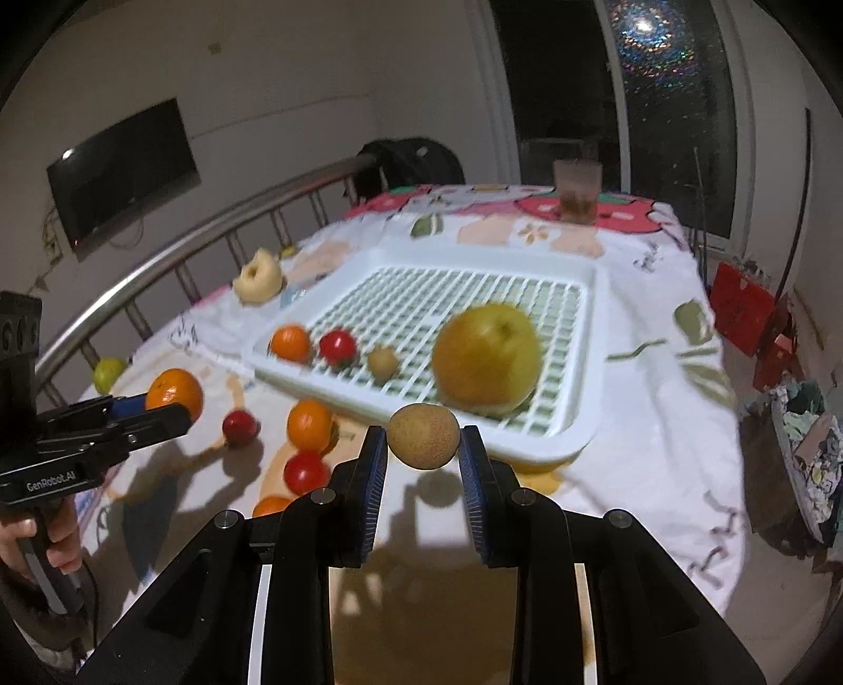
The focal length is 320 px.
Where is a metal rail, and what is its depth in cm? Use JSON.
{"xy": [221, 227], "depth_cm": 58.9}
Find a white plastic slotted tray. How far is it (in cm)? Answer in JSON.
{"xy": [393, 295], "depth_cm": 36.7}
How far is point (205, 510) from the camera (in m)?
0.19
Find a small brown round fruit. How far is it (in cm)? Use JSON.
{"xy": [422, 433], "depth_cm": 11.2}
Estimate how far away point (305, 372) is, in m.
0.24
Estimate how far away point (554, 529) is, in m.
0.06
